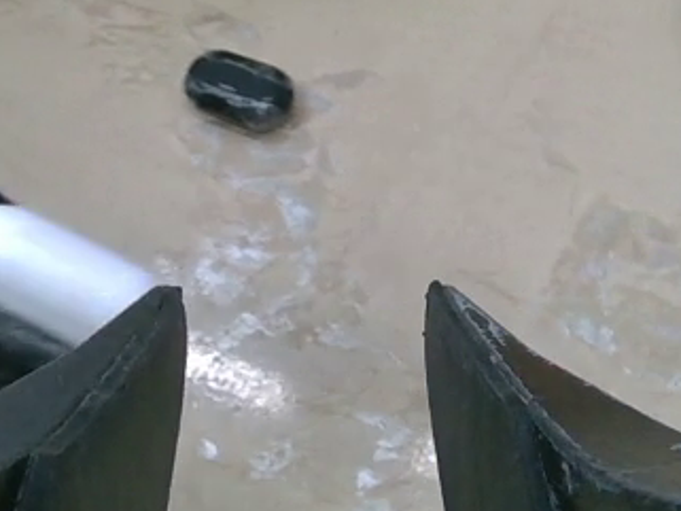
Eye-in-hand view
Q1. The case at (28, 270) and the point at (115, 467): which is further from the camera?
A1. From the camera's viewpoint, the farther of the case at (28, 270) and the point at (115, 467) is the case at (28, 270).

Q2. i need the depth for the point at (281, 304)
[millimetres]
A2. In this image, the depth of the point at (281, 304) is roughly 433 mm.

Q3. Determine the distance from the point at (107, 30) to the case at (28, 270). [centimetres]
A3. The distance of the point at (107, 30) from the case at (28, 270) is about 36.6 cm.

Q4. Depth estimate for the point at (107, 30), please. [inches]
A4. The point at (107, 30) appears at a camera distance of 20.6 in.

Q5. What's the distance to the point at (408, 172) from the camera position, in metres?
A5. The estimated depth of the point at (408, 172) from the camera is 0.455 m.

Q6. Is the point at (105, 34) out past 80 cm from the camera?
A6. No

